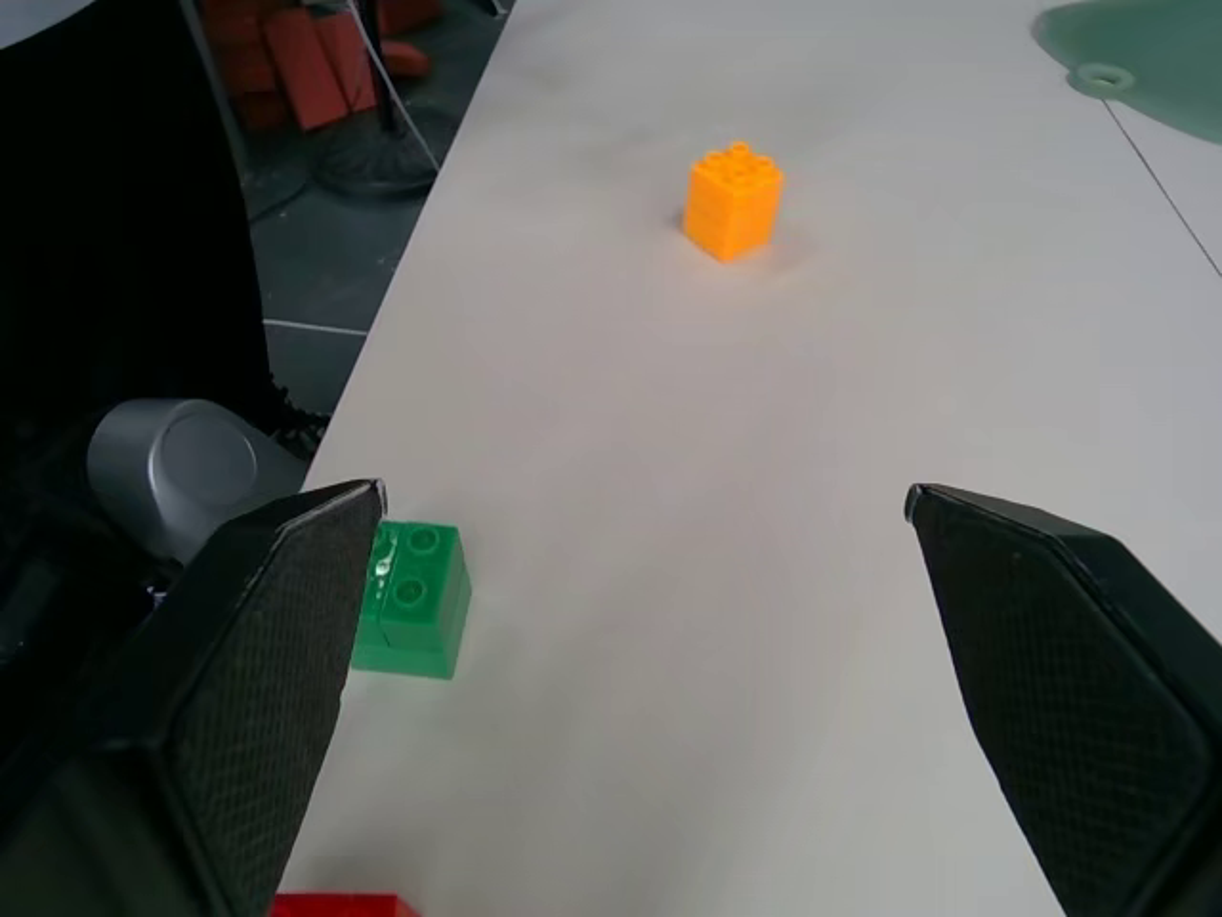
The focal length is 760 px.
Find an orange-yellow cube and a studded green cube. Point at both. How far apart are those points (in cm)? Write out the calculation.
Orange-yellow cube: at (736, 182), depth ≈ 33.9 cm
Studded green cube: at (417, 587), depth ≈ 20.7 cm
Offset in the image plane ≈ 19.5 cm
Depth offset = 33.9 − 20.7 = 13.2 cm
Straight-line distance = √(offset in the image plane² + depth offset²) = √(19.5² + 13.2²) = 23.5 cm
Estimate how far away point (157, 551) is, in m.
0.395
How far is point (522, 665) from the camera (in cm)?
23.9
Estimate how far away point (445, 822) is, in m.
0.210
